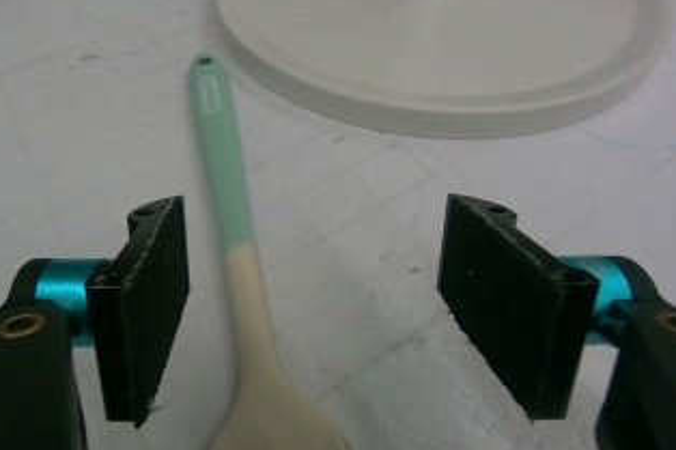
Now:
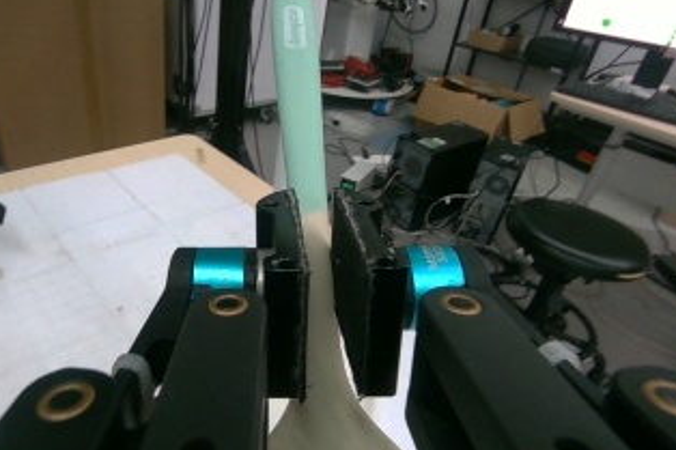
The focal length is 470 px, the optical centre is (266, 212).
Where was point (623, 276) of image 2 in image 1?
out of view
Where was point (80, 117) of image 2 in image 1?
out of view
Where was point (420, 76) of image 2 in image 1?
out of view
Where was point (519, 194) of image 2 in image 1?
out of view
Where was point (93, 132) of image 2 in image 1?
out of view
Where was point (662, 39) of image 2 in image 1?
out of view
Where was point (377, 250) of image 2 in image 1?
on the gripper
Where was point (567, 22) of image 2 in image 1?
out of view
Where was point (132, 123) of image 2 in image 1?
out of view
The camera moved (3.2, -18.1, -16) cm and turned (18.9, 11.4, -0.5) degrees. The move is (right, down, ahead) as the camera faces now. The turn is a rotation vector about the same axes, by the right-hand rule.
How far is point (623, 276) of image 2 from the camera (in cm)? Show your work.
In image 1: out of view, so can't triangulate
Depth ≈ 100.9 cm
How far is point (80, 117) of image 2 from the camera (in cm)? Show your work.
In image 1: out of view, so can't triangulate
Depth ≈ 199.8 cm
